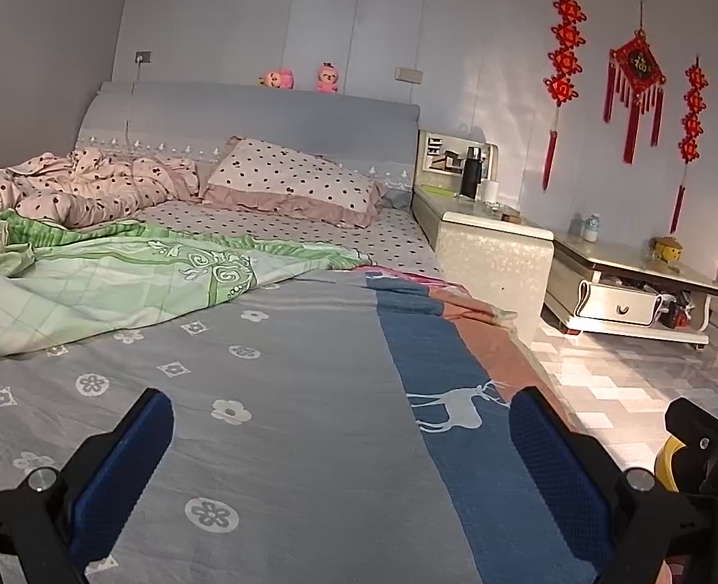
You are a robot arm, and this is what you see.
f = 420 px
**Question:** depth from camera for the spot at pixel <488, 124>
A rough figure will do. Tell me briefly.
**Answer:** About 2.3 m from the camera.

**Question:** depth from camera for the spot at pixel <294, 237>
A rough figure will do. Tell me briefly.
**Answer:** About 1.5 m from the camera.

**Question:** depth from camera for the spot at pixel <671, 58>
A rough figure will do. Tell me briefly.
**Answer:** About 2.1 m from the camera.

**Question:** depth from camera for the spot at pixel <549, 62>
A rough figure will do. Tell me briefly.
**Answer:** About 2.2 m from the camera.

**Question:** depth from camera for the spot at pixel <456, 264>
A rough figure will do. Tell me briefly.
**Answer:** About 1.4 m from the camera.

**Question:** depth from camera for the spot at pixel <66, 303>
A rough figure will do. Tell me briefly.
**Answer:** About 0.6 m from the camera.

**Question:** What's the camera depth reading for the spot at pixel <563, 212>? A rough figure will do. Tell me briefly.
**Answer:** Estimated at 2.5 m.

